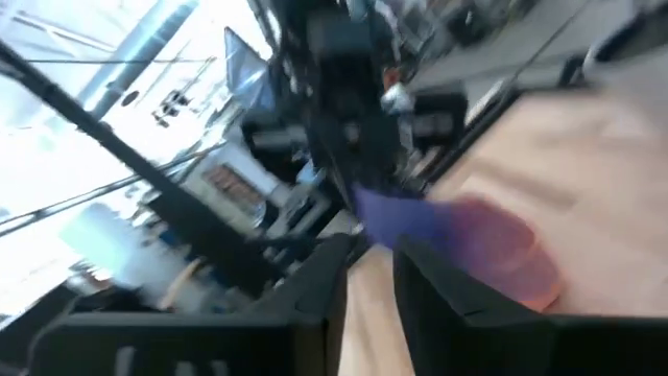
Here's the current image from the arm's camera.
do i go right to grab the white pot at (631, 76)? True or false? True
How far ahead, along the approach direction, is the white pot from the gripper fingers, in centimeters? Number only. 27.7
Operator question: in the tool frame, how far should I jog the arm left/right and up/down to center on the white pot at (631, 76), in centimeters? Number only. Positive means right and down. (29.7, -4.5)
